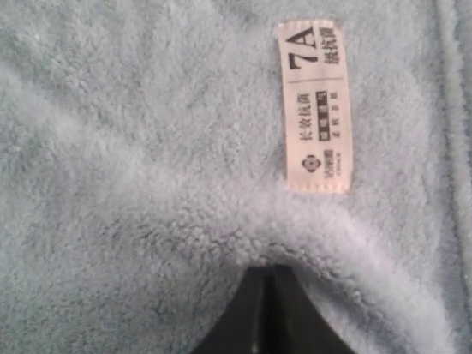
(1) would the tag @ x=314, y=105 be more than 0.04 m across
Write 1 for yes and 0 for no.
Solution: 0
